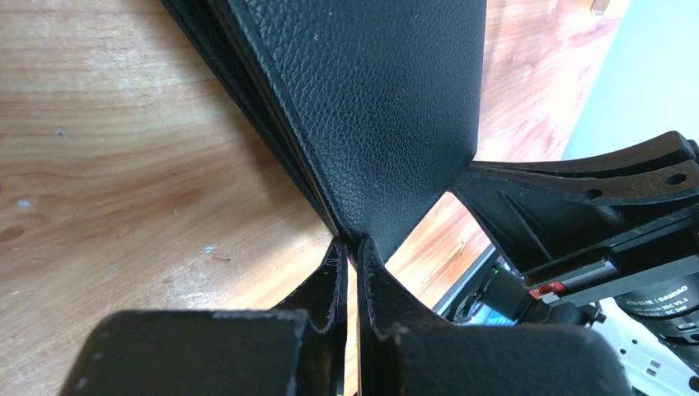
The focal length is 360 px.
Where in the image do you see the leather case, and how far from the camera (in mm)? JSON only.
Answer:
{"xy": [371, 108], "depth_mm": 125}

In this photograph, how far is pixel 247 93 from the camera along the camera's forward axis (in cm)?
9.6

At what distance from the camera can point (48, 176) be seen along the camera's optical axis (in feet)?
0.251

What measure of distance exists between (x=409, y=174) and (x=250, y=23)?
99 millimetres

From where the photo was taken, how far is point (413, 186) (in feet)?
0.560

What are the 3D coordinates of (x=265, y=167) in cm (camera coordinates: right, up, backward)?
(-3.1, 1.2, -12.2)

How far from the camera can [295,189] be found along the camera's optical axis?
0.456 ft

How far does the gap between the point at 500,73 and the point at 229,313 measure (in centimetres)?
26.1

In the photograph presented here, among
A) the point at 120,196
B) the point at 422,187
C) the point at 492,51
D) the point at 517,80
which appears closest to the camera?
the point at 120,196

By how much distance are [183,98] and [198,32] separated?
0.057ft

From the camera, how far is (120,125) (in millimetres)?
83

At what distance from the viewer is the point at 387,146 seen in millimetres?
141

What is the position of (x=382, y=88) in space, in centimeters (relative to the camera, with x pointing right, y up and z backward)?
(1.0, 4.0, -12.7)

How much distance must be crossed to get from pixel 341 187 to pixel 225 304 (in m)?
0.064

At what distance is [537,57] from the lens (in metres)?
0.292

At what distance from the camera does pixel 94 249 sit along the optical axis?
91 millimetres

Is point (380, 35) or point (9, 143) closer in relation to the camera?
point (9, 143)

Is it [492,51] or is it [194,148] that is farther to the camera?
[492,51]
